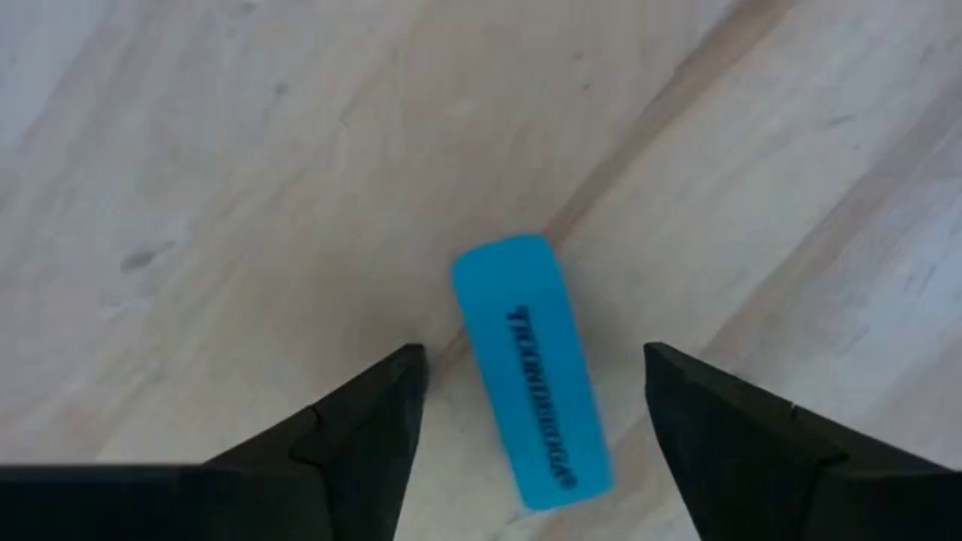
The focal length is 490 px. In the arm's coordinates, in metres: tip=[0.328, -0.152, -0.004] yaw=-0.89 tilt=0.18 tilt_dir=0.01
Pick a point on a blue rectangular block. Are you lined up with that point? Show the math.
Blue rectangular block: at (535, 374)
Going straight down, the gripper lands at: (529, 359)
Error right in the image ≈ 0.001 m
Error up in the image ≈ -0.003 m
Image right, in the arm's axes = (cos(yaw), sin(yaw)) = (cos(-0.89), sin(-0.89)) = (0.629, -0.777)
Image up, in the arm's axes = (-sin(yaw), cos(yaw)) = (0.777, 0.629)
Move = error right × image right + error up × image up = 0.001 × (0.629, -0.777) + (-0.003) × (0.777, 0.629) = (-0.002, -0.003) m
New position = tip + move = (0.328, -0.152) + (-0.002, -0.003) = (0.326, -0.155) m
Length of the move = √((-0.002)² + (-0.003)²) = 0.004 m
Lined up (within 0.02 m)? 0.004 < 0.02, so yes
